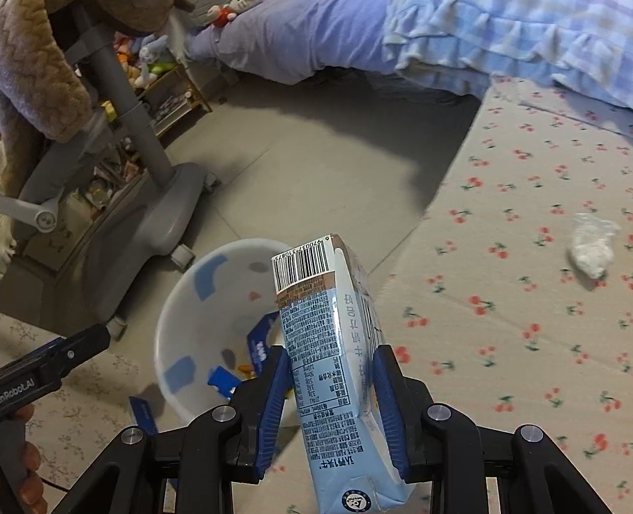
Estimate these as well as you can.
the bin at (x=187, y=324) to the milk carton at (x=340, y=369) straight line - 26.2 centimeters
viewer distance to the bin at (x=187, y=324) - 31.6 centimeters
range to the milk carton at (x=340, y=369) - 10.3 centimeters
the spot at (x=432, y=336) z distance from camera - 18.7 centimeters
